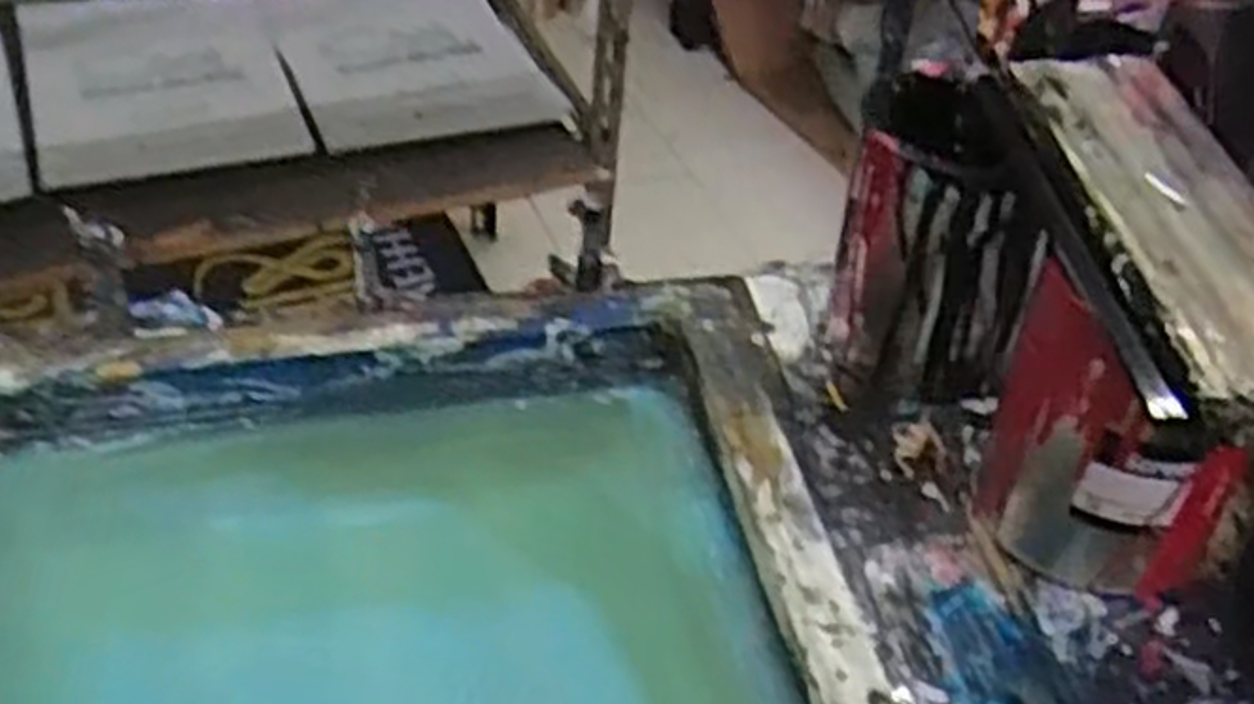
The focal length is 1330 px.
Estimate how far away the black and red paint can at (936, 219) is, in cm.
69.2
